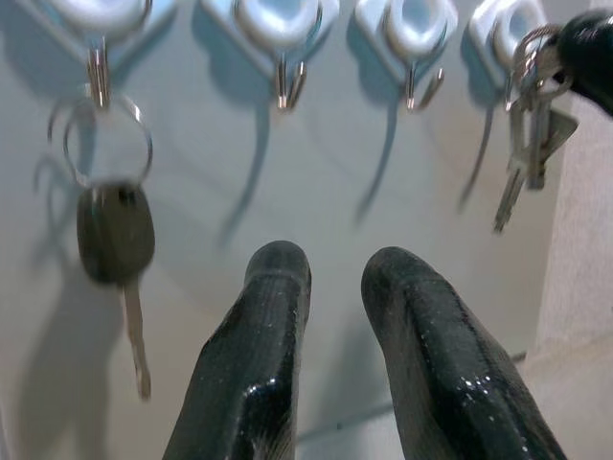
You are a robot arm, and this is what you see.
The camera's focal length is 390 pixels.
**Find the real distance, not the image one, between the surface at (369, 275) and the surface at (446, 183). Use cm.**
12.0 centimetres

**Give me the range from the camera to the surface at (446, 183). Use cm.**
19.7 centimetres

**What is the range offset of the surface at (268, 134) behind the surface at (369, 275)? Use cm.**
5.6 centimetres

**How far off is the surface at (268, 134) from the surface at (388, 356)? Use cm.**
10.0 centimetres

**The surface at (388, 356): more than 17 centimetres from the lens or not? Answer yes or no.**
No

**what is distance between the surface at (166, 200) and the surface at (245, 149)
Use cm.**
3.6 centimetres

